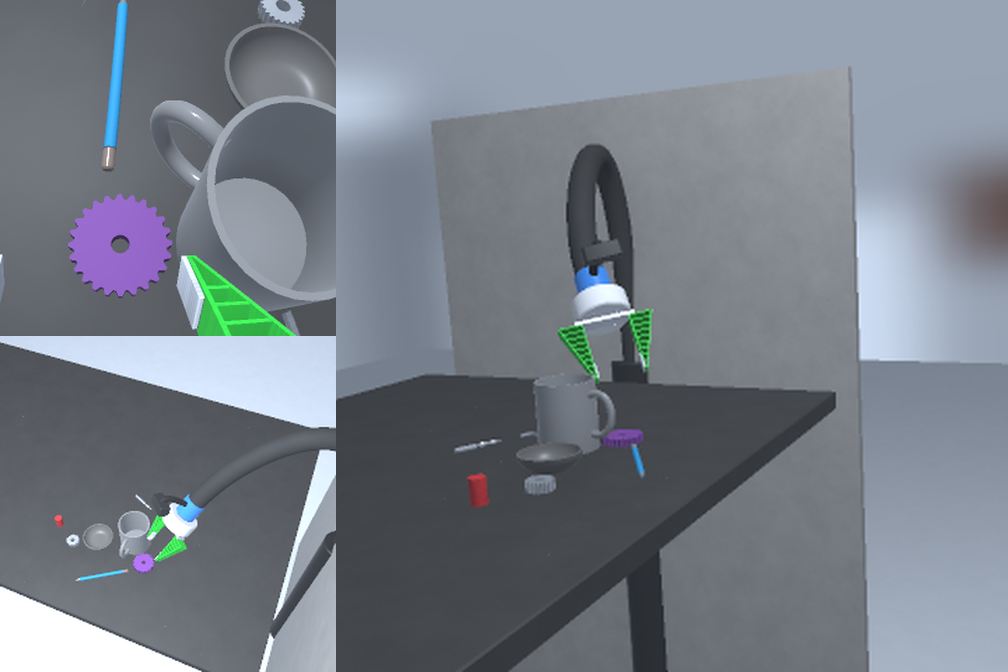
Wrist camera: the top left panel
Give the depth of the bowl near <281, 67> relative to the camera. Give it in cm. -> 29.4 centimetres.
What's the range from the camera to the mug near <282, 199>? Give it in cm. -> 25.9 centimetres.
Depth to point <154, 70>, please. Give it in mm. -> 288 millimetres.
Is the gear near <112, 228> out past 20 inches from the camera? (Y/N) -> N.
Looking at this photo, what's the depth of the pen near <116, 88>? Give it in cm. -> 27.1 centimetres.
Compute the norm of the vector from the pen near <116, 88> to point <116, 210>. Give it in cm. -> 8.0 centimetres.
